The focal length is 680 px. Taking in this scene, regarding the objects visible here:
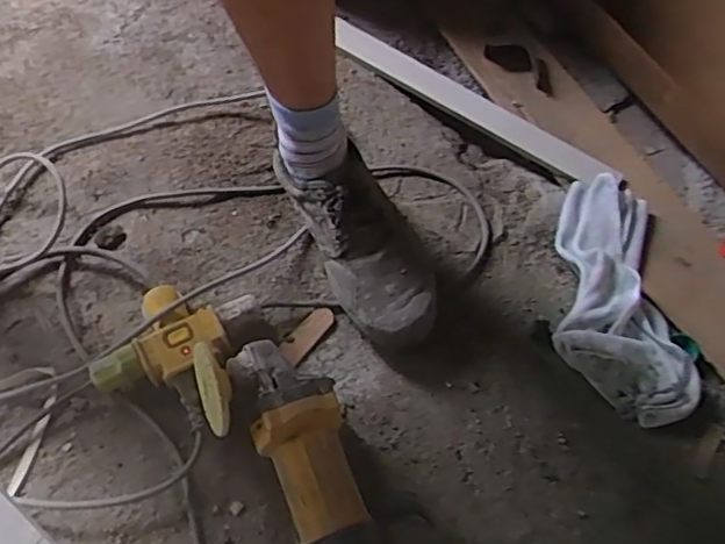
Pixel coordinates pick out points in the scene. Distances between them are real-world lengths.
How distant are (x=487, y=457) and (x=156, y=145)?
48.4cm

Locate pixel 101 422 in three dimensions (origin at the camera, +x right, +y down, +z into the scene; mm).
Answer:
(-235, 135, 611)

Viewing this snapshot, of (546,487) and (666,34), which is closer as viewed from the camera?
(546,487)

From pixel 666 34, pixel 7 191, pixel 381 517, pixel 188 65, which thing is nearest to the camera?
pixel 381 517

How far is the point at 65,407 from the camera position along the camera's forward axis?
615 millimetres

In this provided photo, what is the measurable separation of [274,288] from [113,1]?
1.525 ft

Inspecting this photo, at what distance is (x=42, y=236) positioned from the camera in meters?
0.708

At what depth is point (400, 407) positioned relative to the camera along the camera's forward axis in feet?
2.028

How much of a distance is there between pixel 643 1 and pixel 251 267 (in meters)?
0.477

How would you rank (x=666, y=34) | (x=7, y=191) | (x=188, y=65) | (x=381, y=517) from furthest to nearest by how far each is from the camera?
(x=188, y=65)
(x=7, y=191)
(x=666, y=34)
(x=381, y=517)

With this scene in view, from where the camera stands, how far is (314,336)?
65.7 centimetres

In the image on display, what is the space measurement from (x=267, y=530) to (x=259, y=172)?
1.211 feet

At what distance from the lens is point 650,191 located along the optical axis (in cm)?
72.3

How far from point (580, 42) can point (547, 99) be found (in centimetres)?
8.7

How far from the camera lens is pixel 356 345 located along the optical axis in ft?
2.133

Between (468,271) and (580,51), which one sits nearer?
(468,271)

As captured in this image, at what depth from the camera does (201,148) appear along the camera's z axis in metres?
0.757

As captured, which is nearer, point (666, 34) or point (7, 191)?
point (666, 34)

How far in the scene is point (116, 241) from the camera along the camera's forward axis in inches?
27.59

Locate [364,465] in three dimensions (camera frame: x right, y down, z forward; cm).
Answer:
(0.1, 16.6, 58.3)

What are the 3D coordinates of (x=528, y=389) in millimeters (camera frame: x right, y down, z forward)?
(151, 108, 620)

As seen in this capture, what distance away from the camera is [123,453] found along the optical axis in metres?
0.601

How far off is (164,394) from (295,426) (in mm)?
142
